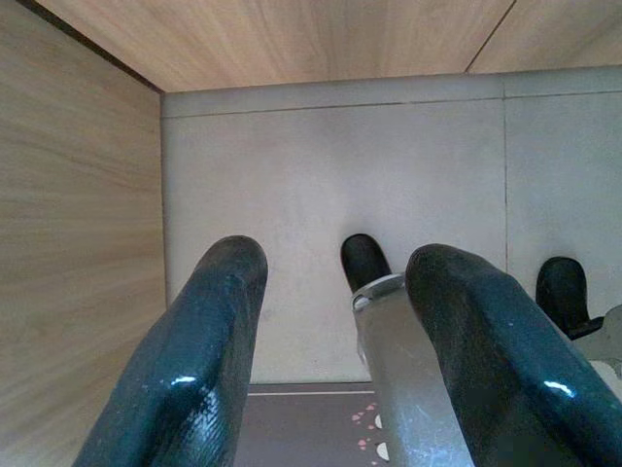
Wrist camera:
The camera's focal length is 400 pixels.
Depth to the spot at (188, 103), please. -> 66.7 cm
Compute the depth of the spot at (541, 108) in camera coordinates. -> 62.5 cm
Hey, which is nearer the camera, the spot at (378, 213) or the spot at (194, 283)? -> the spot at (194, 283)
